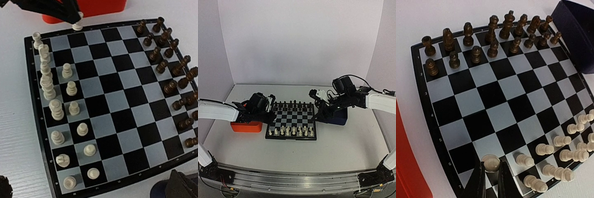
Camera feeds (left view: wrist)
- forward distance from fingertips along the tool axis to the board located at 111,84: 21.3 centimeters
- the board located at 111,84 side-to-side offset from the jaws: right 3.6 centimeters
